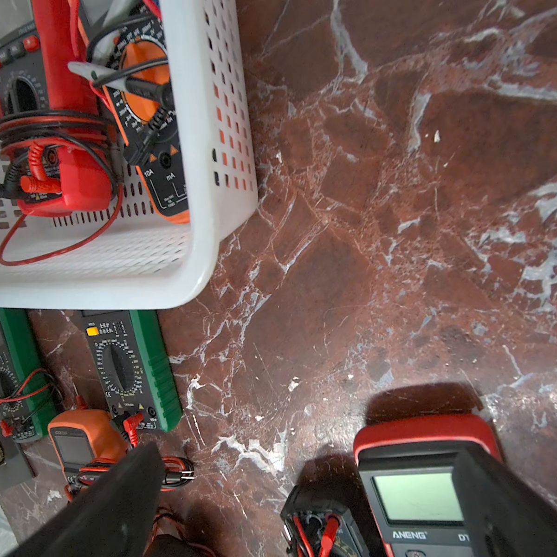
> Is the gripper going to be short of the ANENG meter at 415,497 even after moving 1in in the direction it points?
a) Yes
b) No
a)
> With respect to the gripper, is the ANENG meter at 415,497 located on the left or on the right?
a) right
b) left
a)
